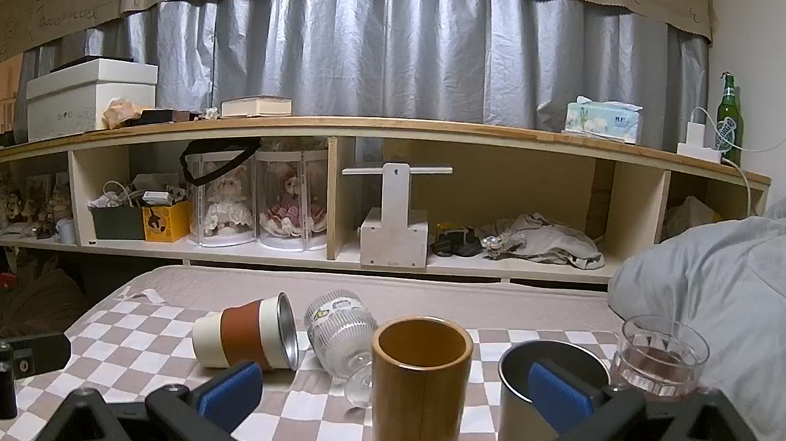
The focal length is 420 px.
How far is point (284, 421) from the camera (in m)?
0.353
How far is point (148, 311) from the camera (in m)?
0.510
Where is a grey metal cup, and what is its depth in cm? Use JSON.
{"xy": [519, 427], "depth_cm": 26.7}
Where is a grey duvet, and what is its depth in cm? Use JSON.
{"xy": [752, 309], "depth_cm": 41.9}
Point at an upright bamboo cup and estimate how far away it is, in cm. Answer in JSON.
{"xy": [421, 395], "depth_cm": 26.0}
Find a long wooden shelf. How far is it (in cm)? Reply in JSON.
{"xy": [368, 131], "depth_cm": 73.7}
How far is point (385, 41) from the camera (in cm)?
97.2
